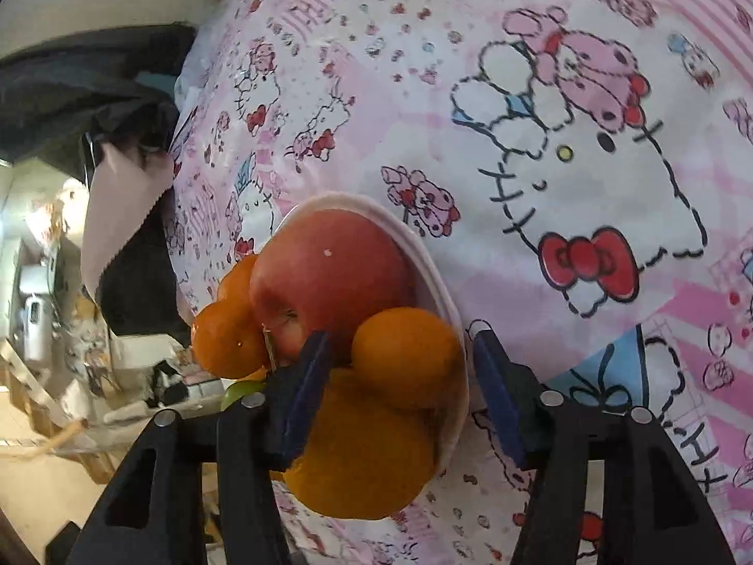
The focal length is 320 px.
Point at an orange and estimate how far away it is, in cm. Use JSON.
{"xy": [407, 353], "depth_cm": 11.1}
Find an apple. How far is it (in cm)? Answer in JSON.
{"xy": [332, 269], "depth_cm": 13.2}
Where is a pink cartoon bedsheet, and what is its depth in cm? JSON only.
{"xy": [591, 105], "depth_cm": 10.4}
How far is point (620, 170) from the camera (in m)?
0.102
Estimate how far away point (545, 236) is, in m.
0.129
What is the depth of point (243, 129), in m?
0.329
